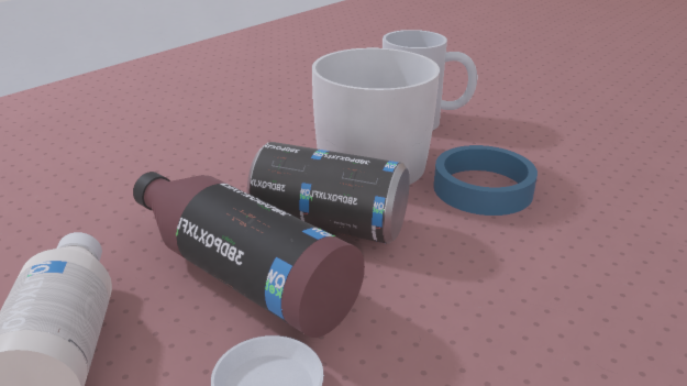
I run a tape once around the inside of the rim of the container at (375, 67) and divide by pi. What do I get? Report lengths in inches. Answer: 4.4 inches
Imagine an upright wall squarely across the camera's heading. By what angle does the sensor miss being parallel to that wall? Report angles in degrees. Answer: 30°
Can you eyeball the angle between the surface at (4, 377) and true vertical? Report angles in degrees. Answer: 0°
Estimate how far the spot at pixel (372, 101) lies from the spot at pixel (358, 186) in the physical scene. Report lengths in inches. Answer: 3.7 inches
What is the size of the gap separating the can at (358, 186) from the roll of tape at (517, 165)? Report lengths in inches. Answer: 1.9 inches
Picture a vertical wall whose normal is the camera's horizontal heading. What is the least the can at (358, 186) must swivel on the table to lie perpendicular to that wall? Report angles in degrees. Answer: 71°
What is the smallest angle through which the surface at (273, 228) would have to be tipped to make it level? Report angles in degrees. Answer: 10°
